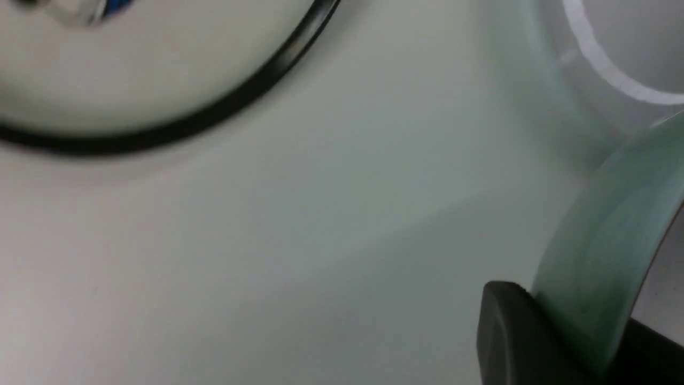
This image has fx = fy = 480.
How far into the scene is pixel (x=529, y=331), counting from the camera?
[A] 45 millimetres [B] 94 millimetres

B

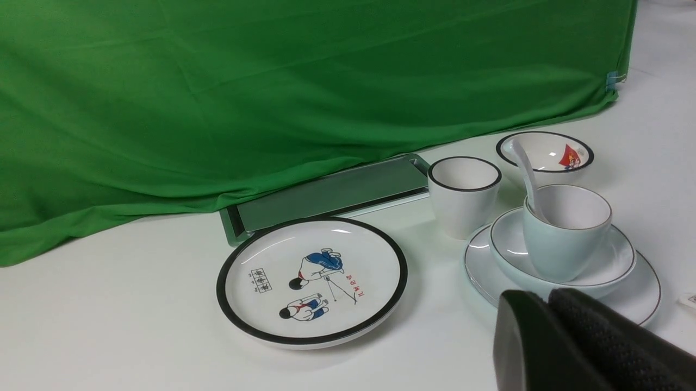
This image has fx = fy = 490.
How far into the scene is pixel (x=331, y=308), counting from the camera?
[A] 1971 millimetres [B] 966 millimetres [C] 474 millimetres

C

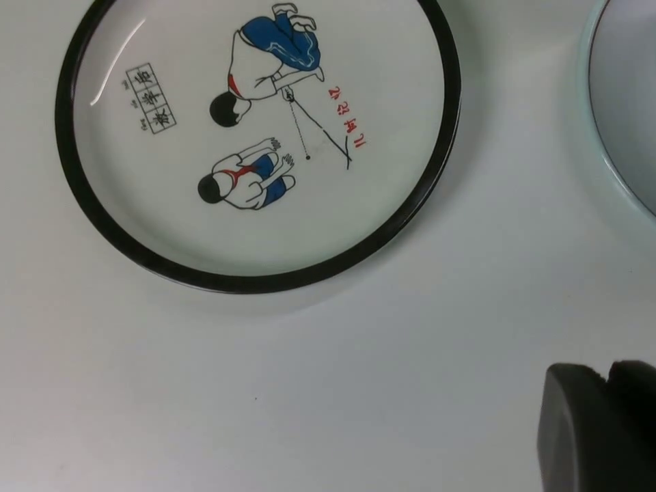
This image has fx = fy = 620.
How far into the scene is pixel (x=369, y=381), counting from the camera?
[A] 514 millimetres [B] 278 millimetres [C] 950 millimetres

B

